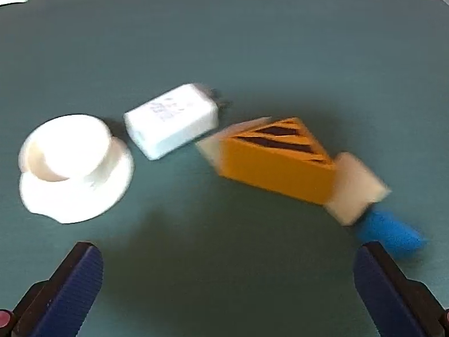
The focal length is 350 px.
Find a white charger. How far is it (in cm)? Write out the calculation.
Position in the image: (174, 120)
Opposite edges: (160, 95), (185, 145)
Span in the image = √((185 − 160)² + (145 − 95)²) = 56 px
Physical span ≈ 3.3 cm
Depth = focal length × physical span / span in the image = 350 × 3.3 / 56 = 20.6 cm
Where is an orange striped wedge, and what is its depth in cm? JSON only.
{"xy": [280, 160], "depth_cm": 17.0}
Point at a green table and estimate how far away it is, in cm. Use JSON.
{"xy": [229, 31], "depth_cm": 30.4}
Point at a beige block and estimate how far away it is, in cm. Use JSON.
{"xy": [358, 194], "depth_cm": 17.3}
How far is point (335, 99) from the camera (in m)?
0.245
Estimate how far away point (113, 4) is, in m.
0.340
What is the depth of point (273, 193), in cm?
18.7
